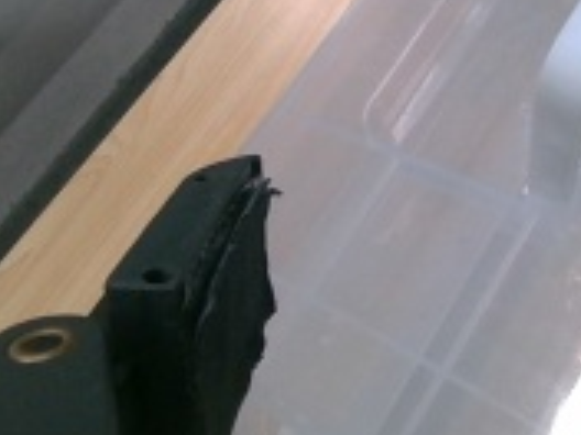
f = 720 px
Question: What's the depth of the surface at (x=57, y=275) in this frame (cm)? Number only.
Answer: 48.5

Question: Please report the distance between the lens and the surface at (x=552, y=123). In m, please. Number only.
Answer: 0.143

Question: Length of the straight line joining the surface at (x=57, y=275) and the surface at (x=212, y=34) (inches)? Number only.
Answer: 8.1

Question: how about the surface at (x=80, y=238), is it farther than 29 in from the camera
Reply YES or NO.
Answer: NO

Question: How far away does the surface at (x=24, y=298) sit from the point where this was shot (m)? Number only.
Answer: 0.488

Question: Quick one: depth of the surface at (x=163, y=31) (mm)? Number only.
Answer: 1598

